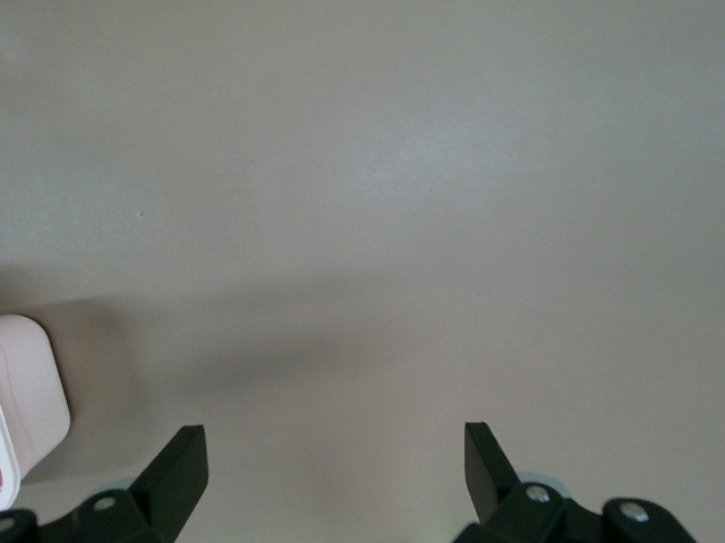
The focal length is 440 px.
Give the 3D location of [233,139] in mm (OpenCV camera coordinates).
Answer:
(-168, -171, 557)

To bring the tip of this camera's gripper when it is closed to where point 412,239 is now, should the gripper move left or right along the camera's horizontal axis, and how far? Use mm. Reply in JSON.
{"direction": "right", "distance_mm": 73}

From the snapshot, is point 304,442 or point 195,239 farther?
point 304,442

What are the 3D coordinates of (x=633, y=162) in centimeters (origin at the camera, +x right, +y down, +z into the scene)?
(34.6, -14.3, 56.0)

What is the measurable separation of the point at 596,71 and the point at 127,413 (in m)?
0.772

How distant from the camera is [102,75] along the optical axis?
0.547 metres

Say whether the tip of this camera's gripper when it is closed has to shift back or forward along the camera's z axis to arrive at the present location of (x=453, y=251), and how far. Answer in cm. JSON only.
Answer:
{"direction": "forward", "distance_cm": 41.4}

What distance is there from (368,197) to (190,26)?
0.305m

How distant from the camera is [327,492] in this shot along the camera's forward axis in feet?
2.058

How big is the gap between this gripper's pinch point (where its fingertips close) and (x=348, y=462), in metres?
0.502

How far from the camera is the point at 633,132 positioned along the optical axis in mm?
555

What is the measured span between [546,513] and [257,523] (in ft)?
2.136

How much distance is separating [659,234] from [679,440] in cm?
29.7

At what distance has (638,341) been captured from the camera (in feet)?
1.949

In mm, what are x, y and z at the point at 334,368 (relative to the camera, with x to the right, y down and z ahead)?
(-42, 130, 601)

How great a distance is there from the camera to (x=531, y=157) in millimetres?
560

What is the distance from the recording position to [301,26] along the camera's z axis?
0.538 m

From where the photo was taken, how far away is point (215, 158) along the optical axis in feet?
1.841

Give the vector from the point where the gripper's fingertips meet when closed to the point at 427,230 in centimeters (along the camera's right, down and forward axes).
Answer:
(9.2, -11.6, 41.0)

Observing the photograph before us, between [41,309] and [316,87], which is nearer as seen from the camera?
[316,87]

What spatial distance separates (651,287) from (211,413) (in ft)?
2.055

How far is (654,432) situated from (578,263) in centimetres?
27.2

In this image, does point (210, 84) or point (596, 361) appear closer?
point (210, 84)

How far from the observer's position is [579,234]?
0.574 metres

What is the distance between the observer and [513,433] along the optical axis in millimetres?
614
